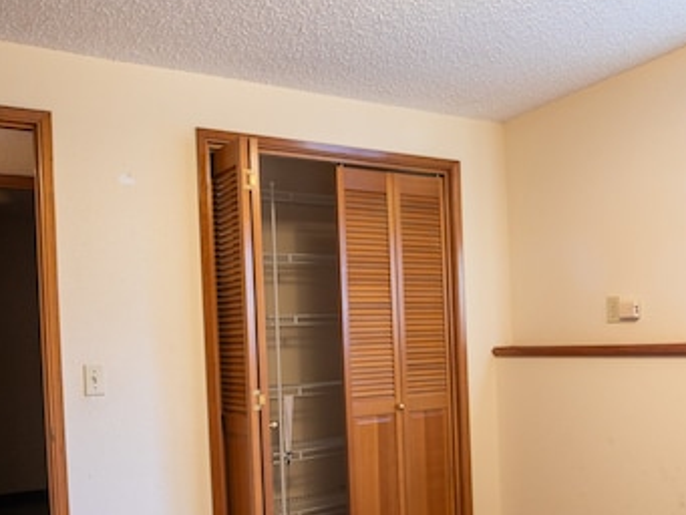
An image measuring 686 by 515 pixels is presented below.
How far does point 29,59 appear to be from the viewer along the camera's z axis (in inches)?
96.2

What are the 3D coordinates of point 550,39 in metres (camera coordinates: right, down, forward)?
(0.78, -0.81, 2.46)

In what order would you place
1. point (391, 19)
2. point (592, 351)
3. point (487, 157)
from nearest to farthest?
1. point (391, 19)
2. point (592, 351)
3. point (487, 157)

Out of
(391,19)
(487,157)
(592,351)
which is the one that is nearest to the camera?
(391,19)

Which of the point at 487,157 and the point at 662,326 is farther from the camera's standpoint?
the point at 487,157

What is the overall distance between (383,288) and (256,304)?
76 cm

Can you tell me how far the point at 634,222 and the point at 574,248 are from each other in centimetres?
33

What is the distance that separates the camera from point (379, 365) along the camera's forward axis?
3.00 m

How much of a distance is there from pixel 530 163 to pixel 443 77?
755mm

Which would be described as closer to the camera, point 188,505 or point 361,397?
point 188,505

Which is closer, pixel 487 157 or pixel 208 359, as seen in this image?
pixel 208 359

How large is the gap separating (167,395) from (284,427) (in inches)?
46.9

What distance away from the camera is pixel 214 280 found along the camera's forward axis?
8.64ft

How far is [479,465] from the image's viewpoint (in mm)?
3188

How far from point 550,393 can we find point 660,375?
1.94 feet

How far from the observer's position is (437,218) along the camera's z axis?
3.23 meters

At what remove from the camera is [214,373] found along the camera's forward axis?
258 cm

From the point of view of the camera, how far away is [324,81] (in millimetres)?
2833

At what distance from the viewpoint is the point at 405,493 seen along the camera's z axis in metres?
2.98

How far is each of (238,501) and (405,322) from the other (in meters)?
1.14

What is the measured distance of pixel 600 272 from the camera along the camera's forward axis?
2.82 metres

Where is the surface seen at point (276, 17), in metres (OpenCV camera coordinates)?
(-0.22, -0.80, 2.26)

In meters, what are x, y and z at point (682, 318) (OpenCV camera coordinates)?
(1.35, 0.25, 2.46)
